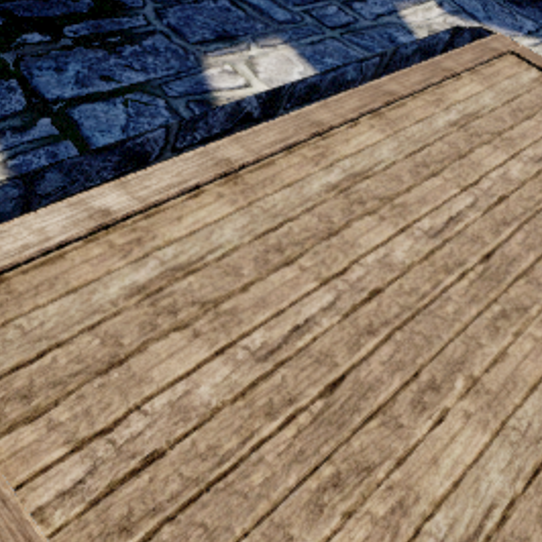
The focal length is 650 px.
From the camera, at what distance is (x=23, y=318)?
244 centimetres

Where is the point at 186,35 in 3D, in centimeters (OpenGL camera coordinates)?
(-60, 165, -446)

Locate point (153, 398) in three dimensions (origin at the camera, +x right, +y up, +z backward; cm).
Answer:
(-45, -48, -245)

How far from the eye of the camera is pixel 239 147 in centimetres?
370

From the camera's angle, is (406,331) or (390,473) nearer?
(390,473)

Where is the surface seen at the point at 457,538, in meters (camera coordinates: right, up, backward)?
(0.63, -0.95, -2.61)

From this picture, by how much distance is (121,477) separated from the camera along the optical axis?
86.9 inches

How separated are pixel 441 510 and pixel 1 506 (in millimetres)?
1613

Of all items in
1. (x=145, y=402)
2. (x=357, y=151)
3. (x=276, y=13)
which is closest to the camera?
(x=145, y=402)

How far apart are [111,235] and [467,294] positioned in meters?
1.85

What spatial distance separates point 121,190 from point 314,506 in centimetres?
163

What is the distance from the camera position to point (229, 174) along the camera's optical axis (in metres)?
3.55

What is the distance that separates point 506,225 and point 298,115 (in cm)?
137

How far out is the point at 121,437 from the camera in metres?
2.29

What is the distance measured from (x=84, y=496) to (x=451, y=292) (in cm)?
219

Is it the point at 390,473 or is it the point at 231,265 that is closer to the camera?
the point at 390,473

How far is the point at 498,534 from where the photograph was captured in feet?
8.84

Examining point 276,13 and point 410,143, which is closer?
point 410,143

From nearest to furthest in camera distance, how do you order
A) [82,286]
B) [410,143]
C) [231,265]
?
1. [82,286]
2. [231,265]
3. [410,143]

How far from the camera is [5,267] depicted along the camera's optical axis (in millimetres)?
2519

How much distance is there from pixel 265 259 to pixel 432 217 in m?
1.23

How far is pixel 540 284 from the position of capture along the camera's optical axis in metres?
3.93

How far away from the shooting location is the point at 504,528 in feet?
8.95
